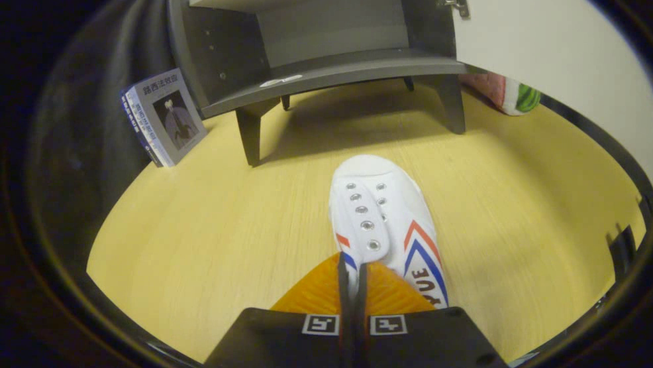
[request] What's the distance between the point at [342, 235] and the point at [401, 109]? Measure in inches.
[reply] About 12.7 inches.
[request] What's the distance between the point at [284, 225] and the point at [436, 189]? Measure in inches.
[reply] About 6.6 inches.
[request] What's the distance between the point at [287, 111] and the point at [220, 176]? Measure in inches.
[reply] About 10.0 inches.
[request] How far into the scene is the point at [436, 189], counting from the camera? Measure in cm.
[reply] About 20.9 centimetres.
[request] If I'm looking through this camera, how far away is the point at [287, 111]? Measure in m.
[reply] About 0.492 metres.
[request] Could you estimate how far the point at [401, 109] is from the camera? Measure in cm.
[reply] About 37.0 centimetres.
